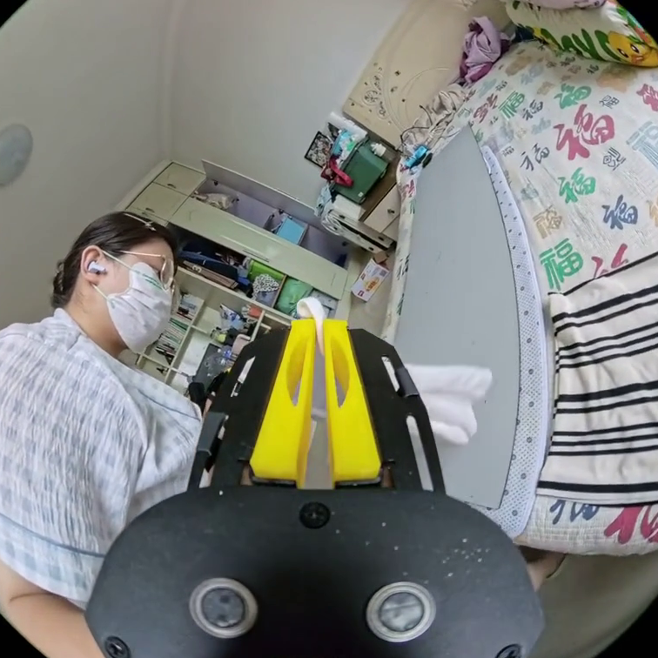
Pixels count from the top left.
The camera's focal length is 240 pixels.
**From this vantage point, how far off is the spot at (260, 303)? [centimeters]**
About 320.1 centimeters.

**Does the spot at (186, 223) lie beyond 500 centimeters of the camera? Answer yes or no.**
No.

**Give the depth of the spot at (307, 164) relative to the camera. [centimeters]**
About 285.8 centimeters.

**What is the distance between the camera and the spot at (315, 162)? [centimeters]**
About 278.9 centimeters.

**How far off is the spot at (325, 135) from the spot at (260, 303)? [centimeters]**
About 232.7 centimeters.

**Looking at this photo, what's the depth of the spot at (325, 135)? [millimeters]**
About 2410 millimeters.

